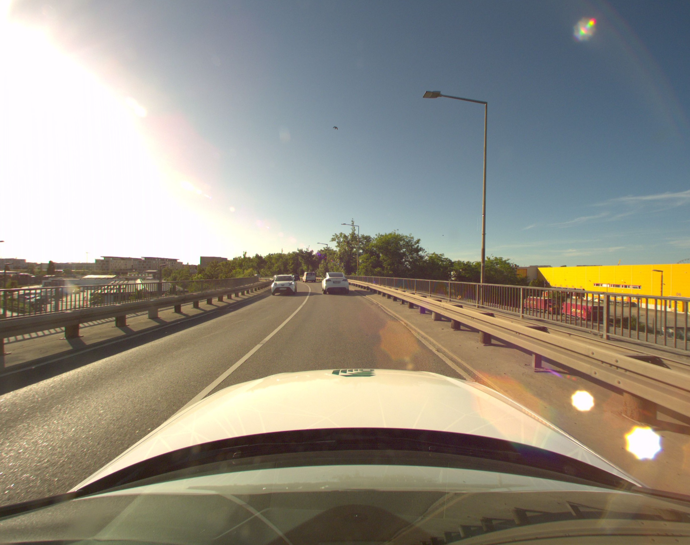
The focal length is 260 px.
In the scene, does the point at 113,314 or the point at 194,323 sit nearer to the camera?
the point at 113,314

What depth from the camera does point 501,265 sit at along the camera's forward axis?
150 feet

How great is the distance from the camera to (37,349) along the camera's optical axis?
17.0ft

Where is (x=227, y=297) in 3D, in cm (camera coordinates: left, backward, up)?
(750, -1583, -163)

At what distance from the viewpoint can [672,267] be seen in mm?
74380

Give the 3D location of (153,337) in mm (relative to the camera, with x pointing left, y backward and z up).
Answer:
(5092, -6690, -1702)

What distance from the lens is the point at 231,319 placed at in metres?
8.86

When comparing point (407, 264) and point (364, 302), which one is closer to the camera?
point (364, 302)

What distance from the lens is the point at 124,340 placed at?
20.4 ft

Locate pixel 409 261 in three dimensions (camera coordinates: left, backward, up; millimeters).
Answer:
(-8926, -38592, 1428)

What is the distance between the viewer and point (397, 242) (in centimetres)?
4018

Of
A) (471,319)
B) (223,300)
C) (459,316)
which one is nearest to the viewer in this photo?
(471,319)

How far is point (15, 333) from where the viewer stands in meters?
4.77

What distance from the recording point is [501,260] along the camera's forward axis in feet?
148

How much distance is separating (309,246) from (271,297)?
164ft

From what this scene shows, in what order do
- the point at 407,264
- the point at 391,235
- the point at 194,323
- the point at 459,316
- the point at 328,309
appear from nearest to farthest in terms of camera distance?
the point at 459,316 < the point at 194,323 < the point at 328,309 < the point at 391,235 < the point at 407,264

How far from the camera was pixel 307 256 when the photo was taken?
211ft

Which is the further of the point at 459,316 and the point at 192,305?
the point at 192,305

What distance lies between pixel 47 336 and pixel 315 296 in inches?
485

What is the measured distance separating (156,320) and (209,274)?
262ft

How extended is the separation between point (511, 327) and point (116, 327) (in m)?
9.60

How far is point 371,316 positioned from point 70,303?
10.1 metres

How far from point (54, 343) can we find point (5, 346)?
777mm
